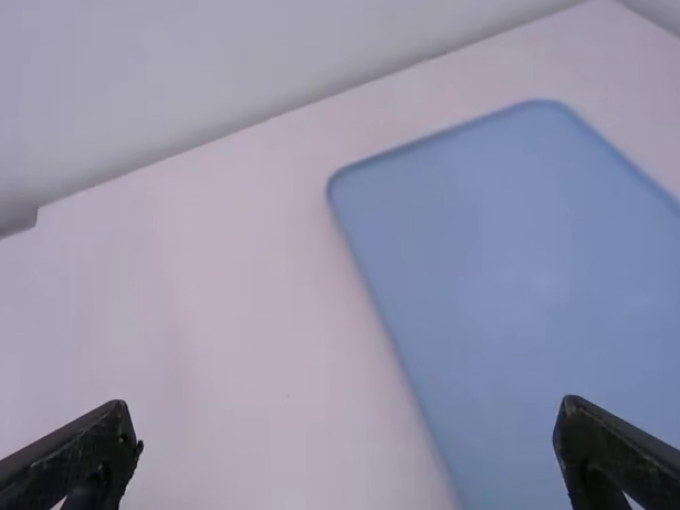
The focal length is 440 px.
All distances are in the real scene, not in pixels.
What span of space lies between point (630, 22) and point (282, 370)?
0.573 m

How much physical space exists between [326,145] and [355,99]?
85 millimetres

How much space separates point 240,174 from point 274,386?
254mm

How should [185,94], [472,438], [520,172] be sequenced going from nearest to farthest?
1. [472,438]
2. [520,172]
3. [185,94]

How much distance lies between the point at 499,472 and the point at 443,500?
41mm

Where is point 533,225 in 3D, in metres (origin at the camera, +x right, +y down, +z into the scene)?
(0.171, -0.026, 0.383)

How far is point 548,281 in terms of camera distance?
35.0 cm

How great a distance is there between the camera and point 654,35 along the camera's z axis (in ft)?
1.644

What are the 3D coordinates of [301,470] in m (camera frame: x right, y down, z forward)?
(-0.027, 0.152, 0.302)

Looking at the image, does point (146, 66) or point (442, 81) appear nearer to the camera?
point (146, 66)

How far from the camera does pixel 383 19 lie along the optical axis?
1.689ft

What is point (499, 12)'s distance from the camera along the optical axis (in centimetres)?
55.5

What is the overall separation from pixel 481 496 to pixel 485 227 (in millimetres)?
218

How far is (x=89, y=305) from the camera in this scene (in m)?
0.422

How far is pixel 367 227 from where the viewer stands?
0.414 meters

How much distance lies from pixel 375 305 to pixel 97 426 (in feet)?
0.967

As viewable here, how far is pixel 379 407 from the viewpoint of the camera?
1.042 ft

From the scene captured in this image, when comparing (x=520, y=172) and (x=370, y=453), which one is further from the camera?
(x=520, y=172)

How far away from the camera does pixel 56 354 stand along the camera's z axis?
15.56 inches

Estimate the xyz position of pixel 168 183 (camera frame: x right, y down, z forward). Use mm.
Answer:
(-199, -83, 505)

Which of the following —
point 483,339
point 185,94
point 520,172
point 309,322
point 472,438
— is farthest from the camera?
point 185,94

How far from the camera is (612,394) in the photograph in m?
0.294

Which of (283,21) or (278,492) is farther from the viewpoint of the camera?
(283,21)
